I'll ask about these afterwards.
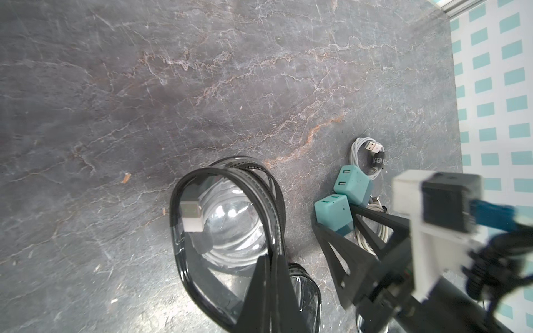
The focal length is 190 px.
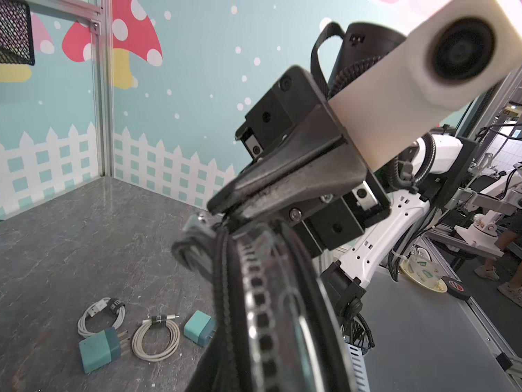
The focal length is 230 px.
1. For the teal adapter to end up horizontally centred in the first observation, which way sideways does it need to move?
Left
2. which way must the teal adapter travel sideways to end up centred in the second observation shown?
Right
